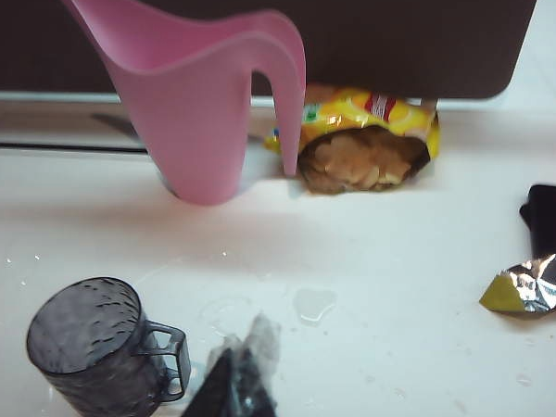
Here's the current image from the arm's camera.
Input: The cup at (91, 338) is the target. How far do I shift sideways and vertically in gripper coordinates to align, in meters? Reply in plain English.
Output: The alignment correction needed for the cup at (91, 338) in the gripper's own frame is 0.144 meters left and 0.196 meters down.
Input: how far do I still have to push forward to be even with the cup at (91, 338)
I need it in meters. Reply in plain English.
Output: The forward distance from the fingertips along the gripper's axis to the cup at (91, 338) is 0.164 meters.
